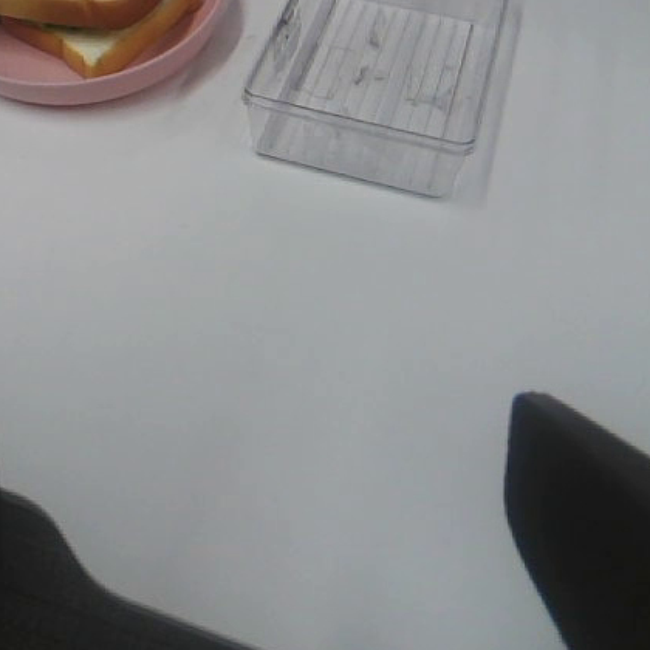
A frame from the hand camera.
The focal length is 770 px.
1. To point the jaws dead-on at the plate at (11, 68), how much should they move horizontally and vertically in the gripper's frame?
Left: 14.2cm, then up: 0.5cm
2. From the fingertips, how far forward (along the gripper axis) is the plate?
42.7cm
